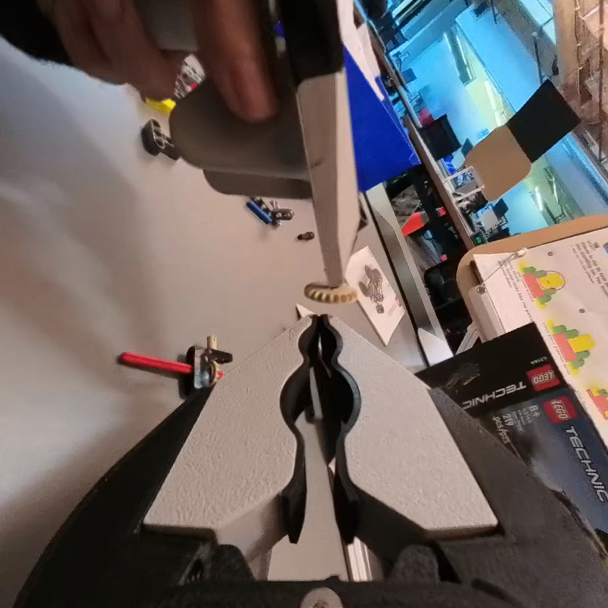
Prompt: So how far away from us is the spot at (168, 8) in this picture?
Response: The spot at (168, 8) sits about 144 millimetres away.

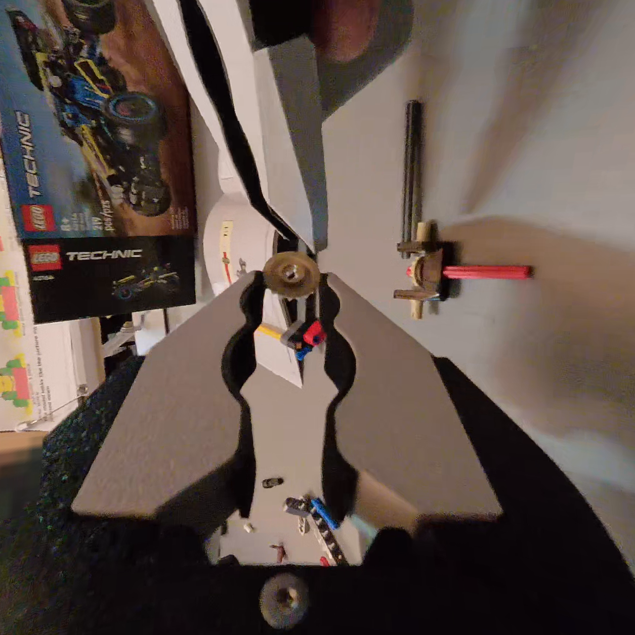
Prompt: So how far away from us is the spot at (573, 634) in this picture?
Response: The spot at (573, 634) sits about 53 millimetres away.

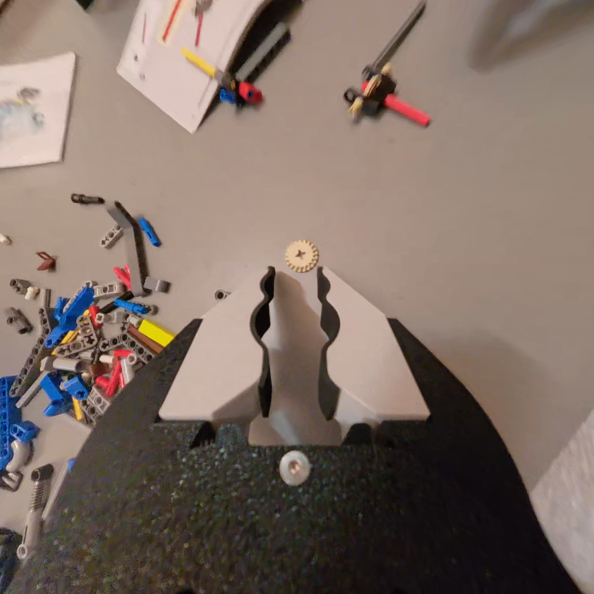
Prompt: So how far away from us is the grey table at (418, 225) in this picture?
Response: The grey table at (418, 225) sits about 146 millimetres away.

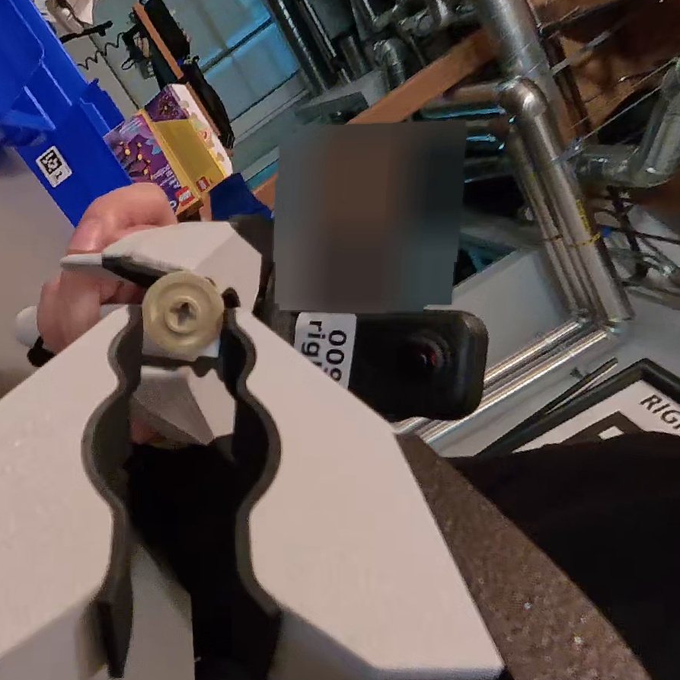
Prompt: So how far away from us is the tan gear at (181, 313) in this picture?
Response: The tan gear at (181, 313) sits about 146 millimetres away.

